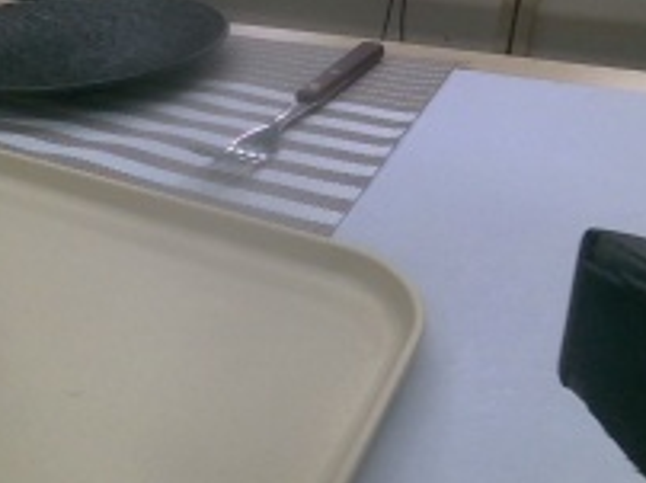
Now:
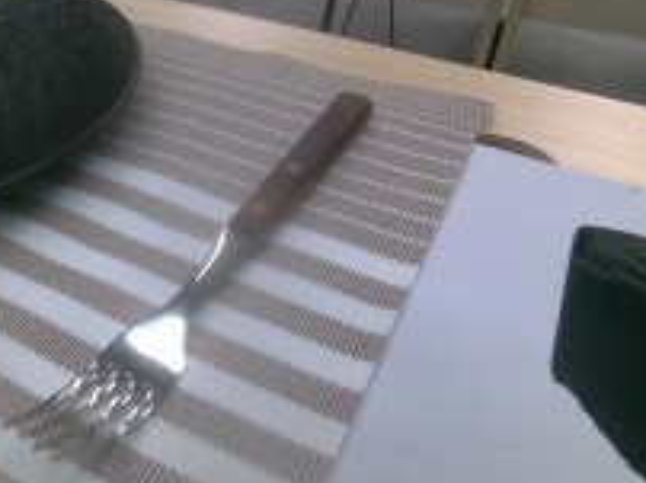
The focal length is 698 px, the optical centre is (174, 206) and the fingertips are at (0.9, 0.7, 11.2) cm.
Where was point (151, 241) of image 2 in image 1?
[247, 109]
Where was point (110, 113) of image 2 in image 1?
[209, 47]
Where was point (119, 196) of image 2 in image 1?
[222, 93]
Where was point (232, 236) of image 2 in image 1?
[298, 102]
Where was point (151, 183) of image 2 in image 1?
[241, 87]
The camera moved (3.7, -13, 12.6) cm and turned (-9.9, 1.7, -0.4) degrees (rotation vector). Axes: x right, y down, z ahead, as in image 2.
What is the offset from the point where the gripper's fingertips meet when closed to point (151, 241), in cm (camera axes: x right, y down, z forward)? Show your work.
Same point in image 1: (247, 109)
Lens distortion: small
Without the rotation = (247, 109) rotated by (9.9, -1.7, 0.4) degrees = (230, -17)
Parallax in y = -17 - 241 = -258 px
Pixels from centre = -17 - 206 = -223 px
Depth = (focal length * move down - pixels from centre * move ahead) / parallax = (698 * (-13) - (-223) * 12.6) / (-258) = (-9074 - (-2809.8)) / (-258) = -6264.2 / (-258) = 24.3 cm
Right of the camera = (x - centre x) * depth / focal length = (151 - 174) * 24.3 / 698 = -0.8 cm
Down from the camera = (y - centre y) * depth / focal length = (241 - 206) * 24.3 / 698 = 1.2 cm
Offset = (right, down, depth) - fingertips = (-0.8, 1.2, 24.3) - (0.9, 0.7, 11.2) = (-1.7, 0.5, 13.1) cm
Would closing now pinch that exact spot? no
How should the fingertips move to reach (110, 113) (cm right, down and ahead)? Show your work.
Same point in image 1: (209, 47)
Lens distortion: small
Without the rotation = (209, 47) rotated by (9.9, -1.7, 0.4) degrees = (191, -86)
Parallax in y = -86 - 113 = -199 px
Pixels from centre = -86 - 206 = -292 px
Depth = (focal length * move down - pixels from centre * move ahead) / parallax = (698 * (-13) - (-292) * 12.6) / (-199) = (-9074 - (-3679.2)) / (-199) = -5394.8 / (-199) = 27.1 cm
Right of the camera = (x - centre x) * depth / focal length = (110 - 174) * 27.1 / 698 = -2.5 cm
Down from the camera = (y - centre y) * depth / focal length = (113 - 206) * 27.1 / 698 = -3.6 cm
Offset = (right, down, depth) - fingertips = (-2.5, -3.6, 27.1) - (0.9, 0.7, 11.2) = (-3.4, -4.3, 15.9) cm
Would closing now pinch that exact spot? no
